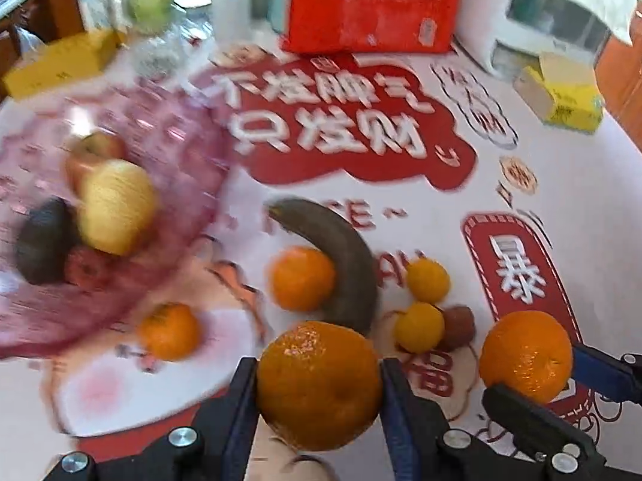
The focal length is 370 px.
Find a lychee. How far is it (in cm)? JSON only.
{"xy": [461, 326], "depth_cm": 24.2}
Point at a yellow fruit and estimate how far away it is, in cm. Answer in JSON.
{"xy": [118, 206], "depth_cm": 22.2}
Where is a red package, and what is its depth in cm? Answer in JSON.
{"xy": [364, 11], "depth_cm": 41.2}
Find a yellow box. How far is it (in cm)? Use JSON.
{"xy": [59, 65], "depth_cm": 38.8}
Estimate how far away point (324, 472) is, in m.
0.210
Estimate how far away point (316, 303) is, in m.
0.246
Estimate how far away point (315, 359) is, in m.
0.101
